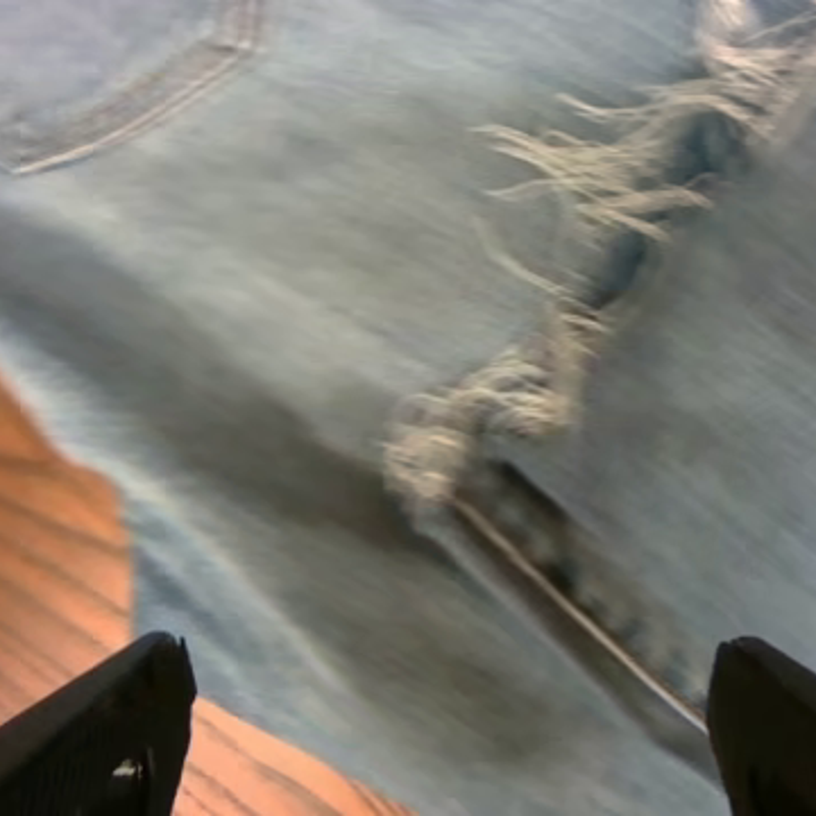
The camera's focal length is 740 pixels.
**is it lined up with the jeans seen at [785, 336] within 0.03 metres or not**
no

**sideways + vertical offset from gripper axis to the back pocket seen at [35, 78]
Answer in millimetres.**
Move 106 millimetres left and 70 millimetres up.

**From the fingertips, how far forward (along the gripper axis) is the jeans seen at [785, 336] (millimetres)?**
78 millimetres more.

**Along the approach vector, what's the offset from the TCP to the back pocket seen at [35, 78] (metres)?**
Approximately 0.130 metres.

